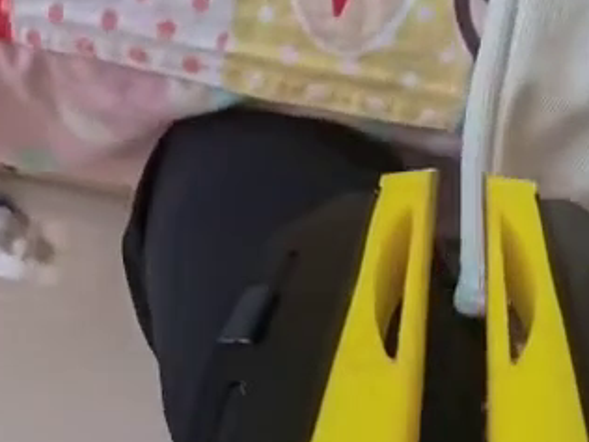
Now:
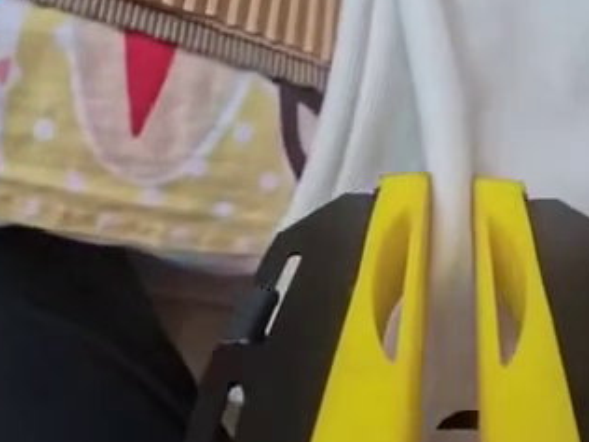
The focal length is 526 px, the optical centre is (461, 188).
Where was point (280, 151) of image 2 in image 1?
[456, 31]
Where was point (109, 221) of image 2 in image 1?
[316, 91]
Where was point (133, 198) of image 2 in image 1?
[335, 68]
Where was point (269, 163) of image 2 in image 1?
[446, 39]
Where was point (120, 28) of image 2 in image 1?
out of view
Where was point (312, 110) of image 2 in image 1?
out of view
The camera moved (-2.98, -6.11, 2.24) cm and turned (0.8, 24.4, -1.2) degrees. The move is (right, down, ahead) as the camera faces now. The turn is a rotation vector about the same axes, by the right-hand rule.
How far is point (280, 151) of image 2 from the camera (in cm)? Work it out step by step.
Same point in image 1: (456, 31)
Lens distortion: small
With the camera's turn undone = (456, 31) rotated by (-0.8, -24.4, 1.2) degrees = (221, 21)
Parallax in y = 21 - 151 = -130 px
Pixels from centre = 21 - 188 = -167 px
Depth = (focal length · move down - pixels from centre · move ahead) / parallax = (526 · (-6.11) - (-167) · 2.24) / (-130) = (-3213.86 - (-374.08)) / (-130) = -2839.78 / (-130) = 21.8 cm
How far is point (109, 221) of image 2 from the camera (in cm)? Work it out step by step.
Same point in image 1: (316, 91)
Lens distortion: too large to triangulate
Depth by eye ≈ 17.9 cm
